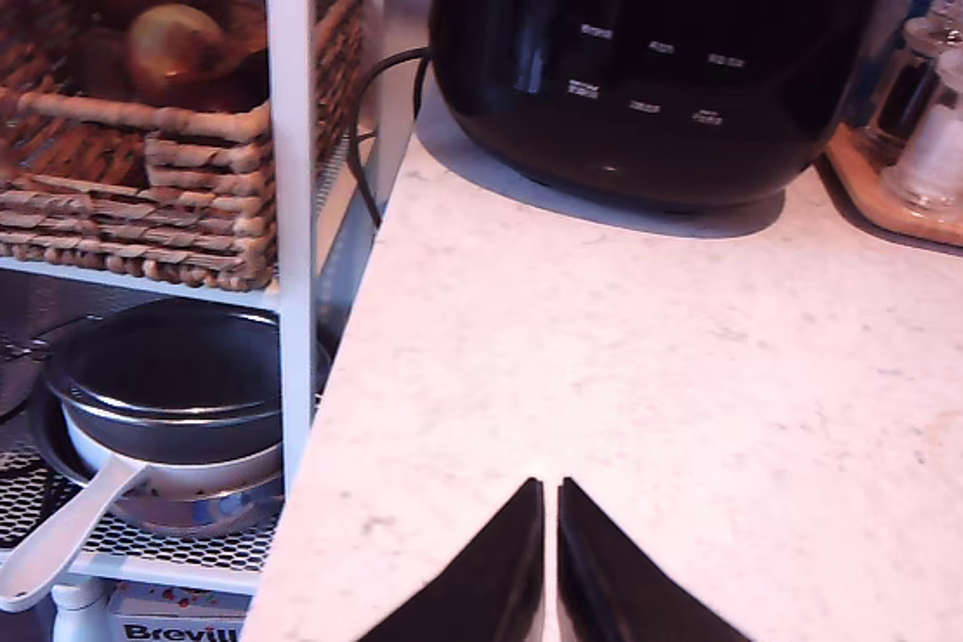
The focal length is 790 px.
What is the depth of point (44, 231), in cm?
44.7
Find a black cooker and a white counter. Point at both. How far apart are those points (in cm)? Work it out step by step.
Black cooker: pixel (665, 39), depth ≈ 36.4 cm
White counter: pixel (700, 387), depth ≈ 34.0 cm
Difference in the image plane ≈ 15.9 cm
Depth difference = 36.4 − 34.0 = 2.4 cm
Distance = √(difference in the image plane² + depth difference²) = √(15.9² + 2.4²) = 16.1 cm
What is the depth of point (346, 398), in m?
0.296
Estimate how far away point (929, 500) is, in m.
0.313
